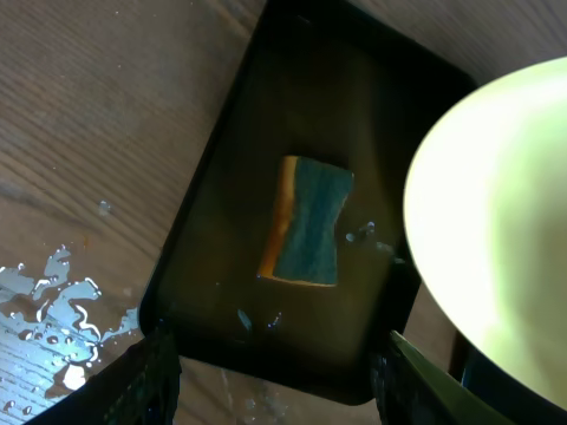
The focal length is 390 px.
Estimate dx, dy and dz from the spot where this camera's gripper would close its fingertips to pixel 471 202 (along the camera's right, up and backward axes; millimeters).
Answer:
(101, 39, -106)

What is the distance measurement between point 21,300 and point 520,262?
309 millimetres

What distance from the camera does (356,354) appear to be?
319mm

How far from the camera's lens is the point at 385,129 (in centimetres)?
32.5

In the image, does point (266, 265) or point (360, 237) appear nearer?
point (266, 265)

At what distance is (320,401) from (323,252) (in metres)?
0.133

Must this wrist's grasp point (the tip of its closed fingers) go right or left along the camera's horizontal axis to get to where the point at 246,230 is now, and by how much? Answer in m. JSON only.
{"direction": "left", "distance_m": 0.026}

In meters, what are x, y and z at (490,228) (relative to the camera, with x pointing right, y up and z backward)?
(0.111, -0.009, -0.206)

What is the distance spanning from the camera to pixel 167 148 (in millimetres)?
279

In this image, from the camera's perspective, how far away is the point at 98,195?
0.872 ft

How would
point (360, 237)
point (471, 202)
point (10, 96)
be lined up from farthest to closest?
point (360, 237) → point (10, 96) → point (471, 202)

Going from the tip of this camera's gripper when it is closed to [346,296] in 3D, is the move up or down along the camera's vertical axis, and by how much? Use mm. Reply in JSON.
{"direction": "down", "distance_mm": 36}

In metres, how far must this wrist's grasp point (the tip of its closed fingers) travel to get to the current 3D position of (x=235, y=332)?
0.208

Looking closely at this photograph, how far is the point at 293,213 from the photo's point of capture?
275 millimetres

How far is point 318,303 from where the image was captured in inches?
12.22

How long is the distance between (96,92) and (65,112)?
0.025 metres

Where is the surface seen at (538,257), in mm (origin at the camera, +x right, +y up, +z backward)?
(134, -24, -204)

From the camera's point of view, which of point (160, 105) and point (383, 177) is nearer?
point (160, 105)

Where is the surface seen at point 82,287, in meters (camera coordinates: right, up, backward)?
(-0.141, -0.052, -0.263)

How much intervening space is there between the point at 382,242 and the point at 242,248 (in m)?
0.119

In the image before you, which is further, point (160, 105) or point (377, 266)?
point (377, 266)

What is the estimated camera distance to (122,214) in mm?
270

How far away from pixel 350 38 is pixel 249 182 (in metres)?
0.140

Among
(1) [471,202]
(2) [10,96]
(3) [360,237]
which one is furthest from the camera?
(3) [360,237]

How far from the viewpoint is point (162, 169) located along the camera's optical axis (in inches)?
10.94

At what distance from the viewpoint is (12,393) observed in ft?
0.828

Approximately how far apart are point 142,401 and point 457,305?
0.191m
